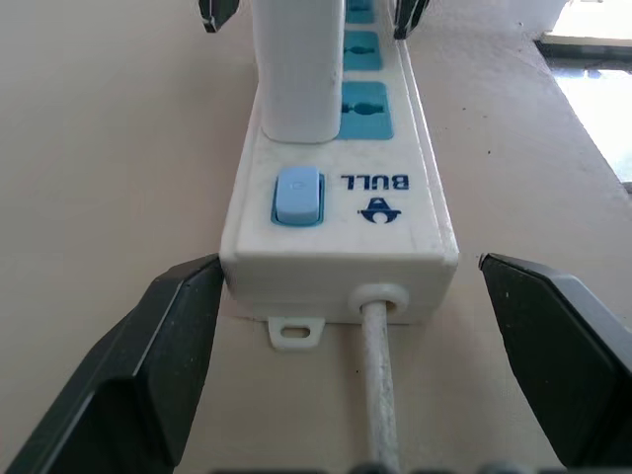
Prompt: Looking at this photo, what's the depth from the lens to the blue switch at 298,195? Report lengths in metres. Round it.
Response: Around 0.09 metres

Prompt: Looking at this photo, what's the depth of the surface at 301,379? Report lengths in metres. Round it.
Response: Around 0.10 metres

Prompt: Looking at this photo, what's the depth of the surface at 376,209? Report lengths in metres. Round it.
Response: Around 0.09 metres

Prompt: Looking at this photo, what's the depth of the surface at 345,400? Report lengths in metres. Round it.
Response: Around 0.10 metres

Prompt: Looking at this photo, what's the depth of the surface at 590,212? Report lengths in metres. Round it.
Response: Around 0.14 metres

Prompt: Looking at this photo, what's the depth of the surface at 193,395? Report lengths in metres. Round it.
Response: Around 0.08 metres

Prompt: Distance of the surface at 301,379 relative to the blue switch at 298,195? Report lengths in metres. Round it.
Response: Around 0.05 metres

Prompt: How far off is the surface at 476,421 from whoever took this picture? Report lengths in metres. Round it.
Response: Around 0.10 metres

